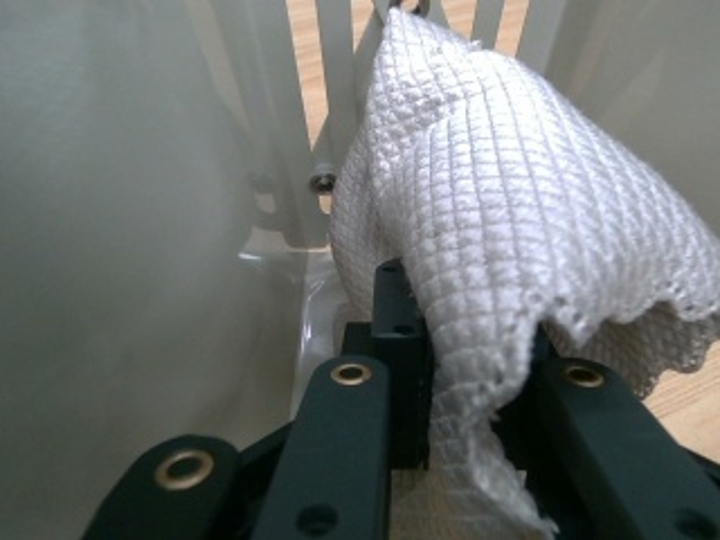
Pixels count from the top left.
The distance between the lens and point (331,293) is 18.2 cm.
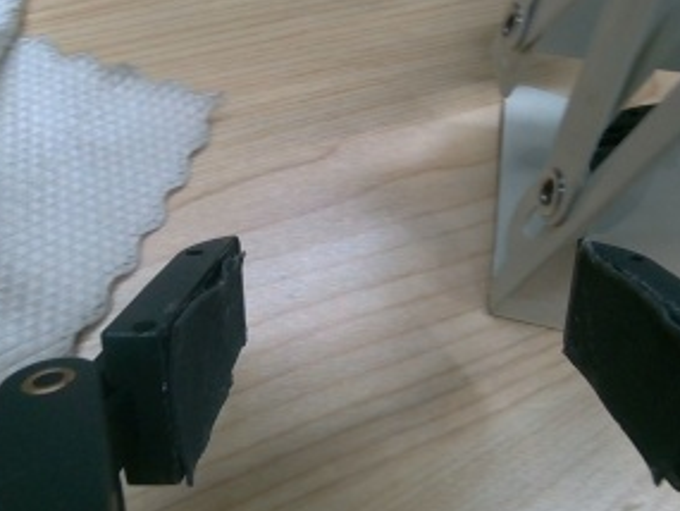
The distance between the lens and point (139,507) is 10.4 cm.
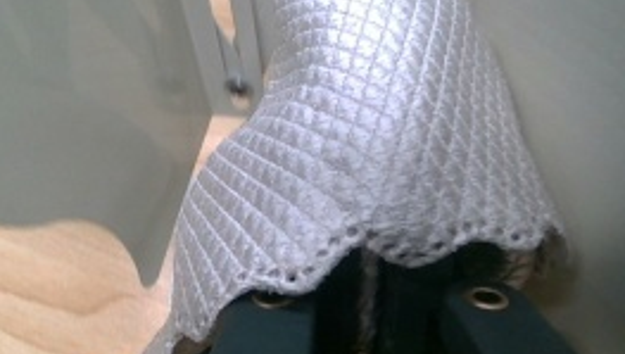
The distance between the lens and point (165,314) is 17.6 cm.
